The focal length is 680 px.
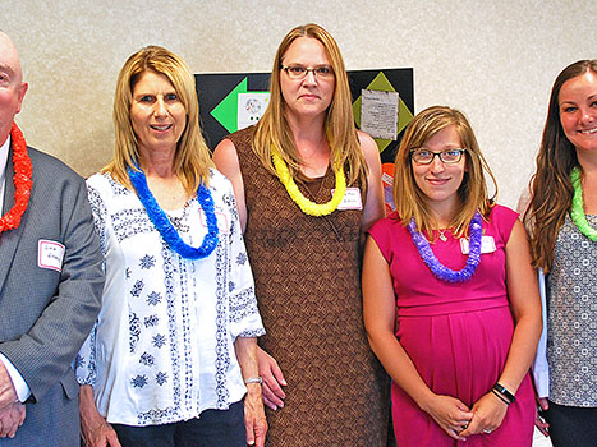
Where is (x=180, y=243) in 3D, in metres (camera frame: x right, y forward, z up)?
(-0.35, 2.03, -0.06)

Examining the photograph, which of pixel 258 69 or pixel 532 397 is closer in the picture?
pixel 532 397

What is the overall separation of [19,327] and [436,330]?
1298mm

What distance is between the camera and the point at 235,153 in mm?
2458

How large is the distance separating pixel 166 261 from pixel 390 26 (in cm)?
212

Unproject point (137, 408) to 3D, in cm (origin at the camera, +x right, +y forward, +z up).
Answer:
(-47, 197, -54)

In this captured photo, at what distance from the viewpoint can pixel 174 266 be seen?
205 centimetres

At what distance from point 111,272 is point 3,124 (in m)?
0.52

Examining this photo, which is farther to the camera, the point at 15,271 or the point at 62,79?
the point at 62,79

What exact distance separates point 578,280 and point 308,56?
1198mm

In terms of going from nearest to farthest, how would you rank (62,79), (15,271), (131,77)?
(15,271) → (131,77) → (62,79)

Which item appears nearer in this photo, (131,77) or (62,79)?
(131,77)

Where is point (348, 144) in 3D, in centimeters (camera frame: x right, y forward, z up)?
(18, 251, 29)

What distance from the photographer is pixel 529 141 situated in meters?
3.88

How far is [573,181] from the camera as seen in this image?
95.4 inches

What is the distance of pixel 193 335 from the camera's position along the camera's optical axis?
2049mm

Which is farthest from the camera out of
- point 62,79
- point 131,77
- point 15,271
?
point 62,79

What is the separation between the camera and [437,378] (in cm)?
227

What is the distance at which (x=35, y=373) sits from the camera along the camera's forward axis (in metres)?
1.71

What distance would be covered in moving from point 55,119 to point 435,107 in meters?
1.68

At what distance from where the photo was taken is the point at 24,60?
116 inches

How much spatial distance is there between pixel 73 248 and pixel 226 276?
20.3 inches

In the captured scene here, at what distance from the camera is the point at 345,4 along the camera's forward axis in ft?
11.4
